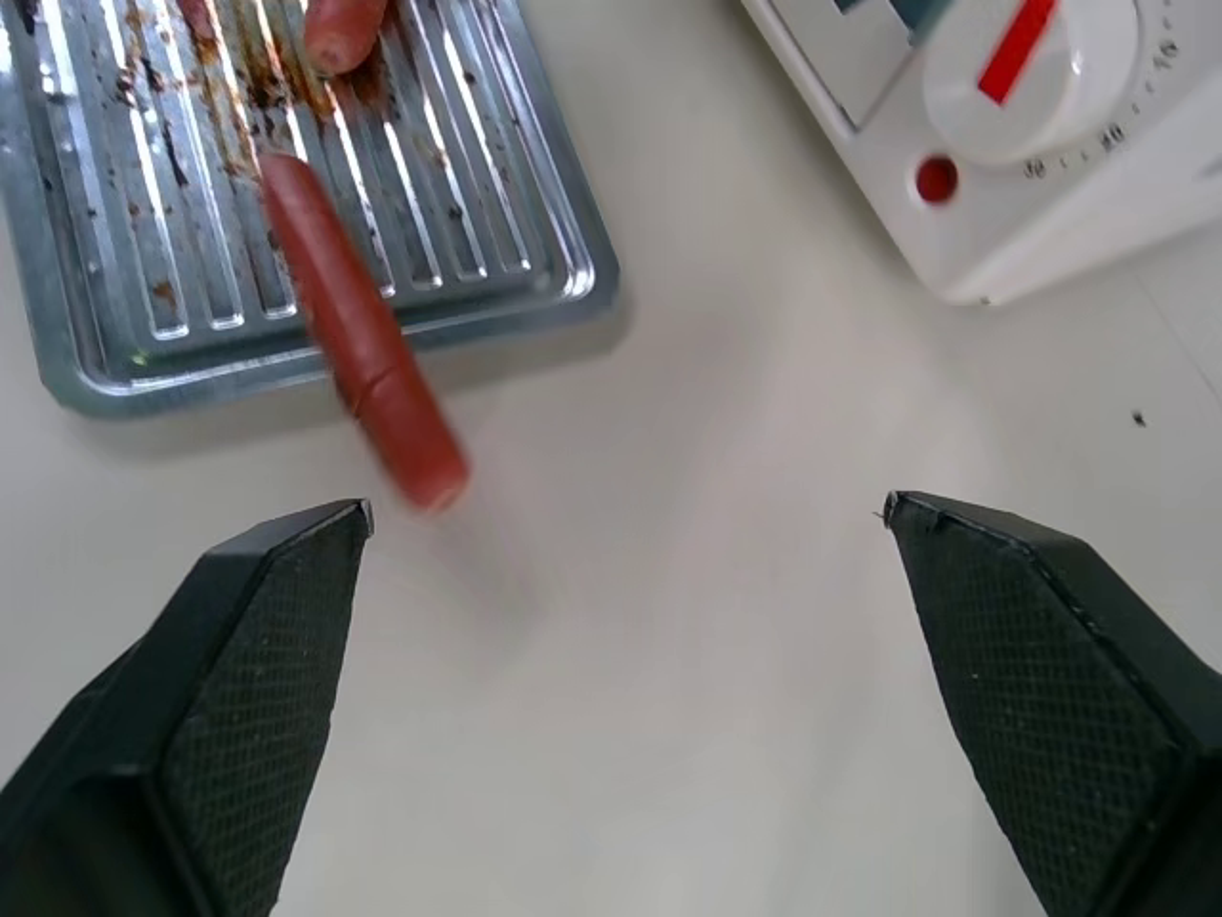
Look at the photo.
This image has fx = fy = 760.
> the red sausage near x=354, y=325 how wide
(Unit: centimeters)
1.6
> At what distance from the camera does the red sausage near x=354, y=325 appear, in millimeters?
162
